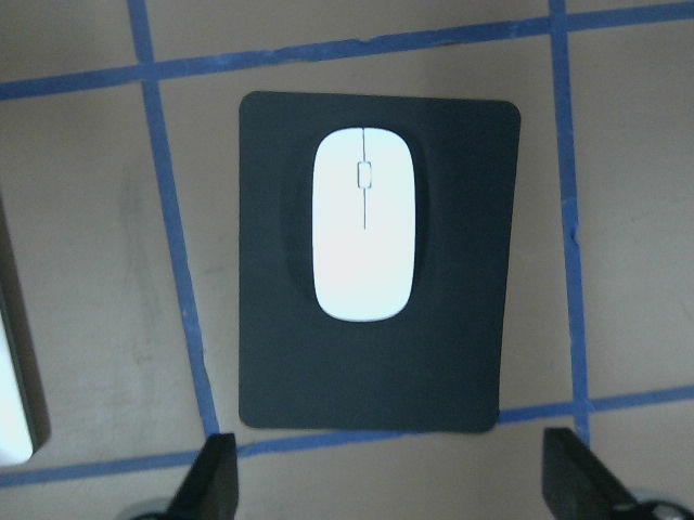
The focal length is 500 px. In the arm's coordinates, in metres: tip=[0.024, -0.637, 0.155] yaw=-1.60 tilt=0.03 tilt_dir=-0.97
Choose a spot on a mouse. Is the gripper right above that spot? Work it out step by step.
Mouse: pixel (362, 217)
Going straight down, the gripper lands at: (364, 334)
Error right in the picture: about -0.001 m
Error up in the picture: about 0.073 m
Picture right, in the arm's axes = (cos(yaw), sin(yaw)) = (cos(-1.60), sin(-1.60)) = (-0.029, -1.000)
Picture up, in the arm's axes = (-sin(yaw), cos(yaw)) = (1.000, -0.029)
Move = error right * picture right + error up * picture up = -0.001 * (-0.029, -1.000) + 0.073 * (1.000, -0.029) = (0.073, -0.001) m
Goal = tip + move = (0.024, -0.637) + (0.073, -0.001) = (0.097, -0.638) m
Distance to move = sqrt(0.073^2 + (-0.001)^2) = 0.073 m
Lined up (within 0.02 m)? 0.073 >= 0.02, so no
